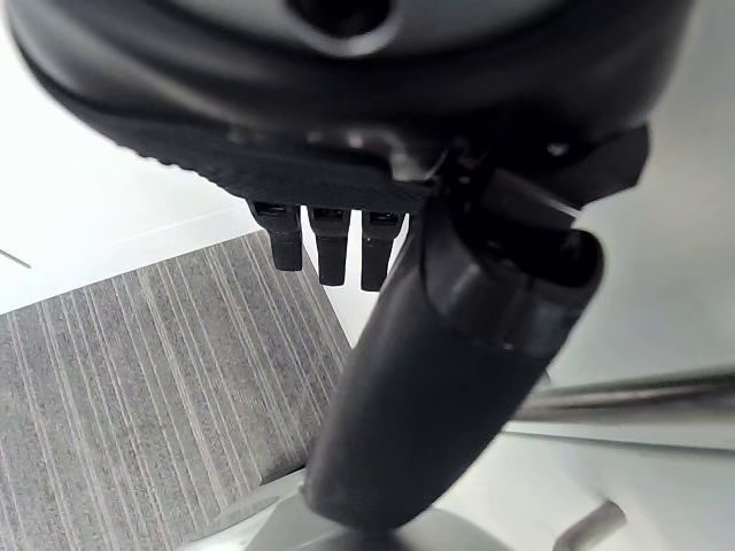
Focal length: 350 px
Pick the nearer of the spot at <581, 512> and the spot at <709, 411>.

spot at <709, 411>

Give me the depth of the spot at <287, 458>. Give it in centimeters. Leave out the unit.

58.1

Please estimate how far the spot at <311, 498> lies from the spot at <709, 411>. Give it in centimeters. Leave out the unit.

11.5

Which has the larger distance to the camera, the spot at <502, 475> or the spot at <546, 482>?

spot at <502, 475>

